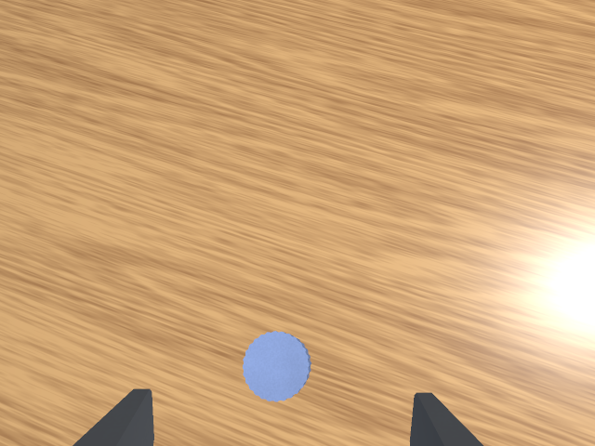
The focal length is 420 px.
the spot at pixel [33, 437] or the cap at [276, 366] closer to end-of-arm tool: The cap at [276, 366]
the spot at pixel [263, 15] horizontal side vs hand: Left
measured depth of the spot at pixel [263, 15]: 250 millimetres
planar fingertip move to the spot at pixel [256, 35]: Left by 18 millimetres and up by 122 millimetres
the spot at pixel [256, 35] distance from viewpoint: 246 millimetres
